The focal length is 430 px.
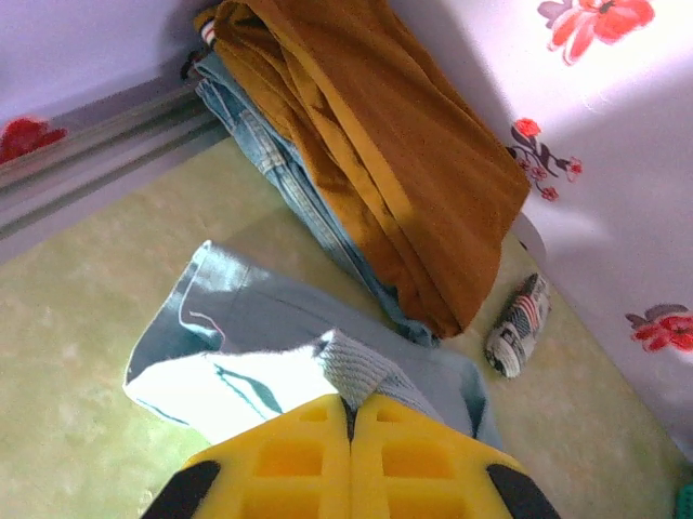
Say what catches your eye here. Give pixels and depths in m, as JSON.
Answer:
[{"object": "mustard-brown garment", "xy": [401, 141], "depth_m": 0.409}]

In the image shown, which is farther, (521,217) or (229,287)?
(521,217)

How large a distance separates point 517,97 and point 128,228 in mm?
450

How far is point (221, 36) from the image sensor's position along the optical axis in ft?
1.14

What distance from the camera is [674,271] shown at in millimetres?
524

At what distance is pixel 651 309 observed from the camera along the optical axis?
1.866ft

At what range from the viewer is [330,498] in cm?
5.5

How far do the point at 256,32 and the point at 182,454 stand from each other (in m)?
0.34

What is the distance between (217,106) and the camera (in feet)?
1.29

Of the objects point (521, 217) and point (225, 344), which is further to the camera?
point (521, 217)

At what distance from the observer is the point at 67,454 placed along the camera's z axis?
0.28 m

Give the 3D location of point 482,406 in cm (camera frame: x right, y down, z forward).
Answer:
(14.5, 15.7, 45.3)

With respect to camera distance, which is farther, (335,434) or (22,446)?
(22,446)

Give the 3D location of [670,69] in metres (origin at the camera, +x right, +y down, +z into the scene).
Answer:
(0.320, -0.187, 0.416)

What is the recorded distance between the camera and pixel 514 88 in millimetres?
504

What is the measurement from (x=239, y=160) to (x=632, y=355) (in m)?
0.62

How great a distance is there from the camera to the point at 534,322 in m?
0.52

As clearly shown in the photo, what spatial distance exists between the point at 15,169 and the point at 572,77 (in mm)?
543
